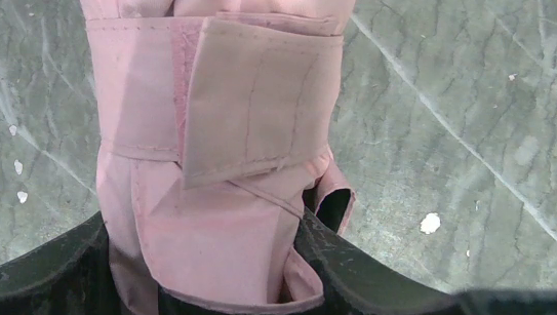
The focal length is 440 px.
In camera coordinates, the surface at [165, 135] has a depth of 0.090 meters.
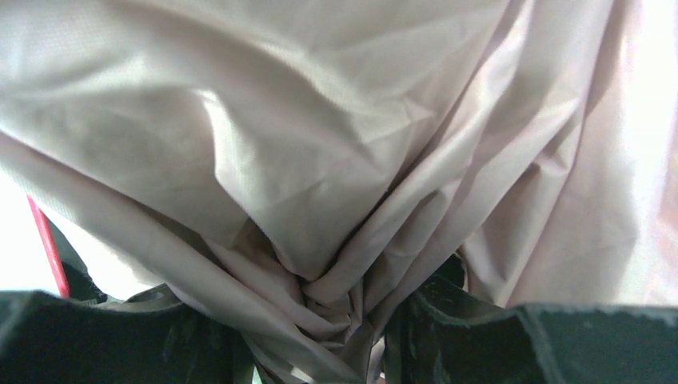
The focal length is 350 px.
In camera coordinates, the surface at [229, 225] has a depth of 0.089 meters.
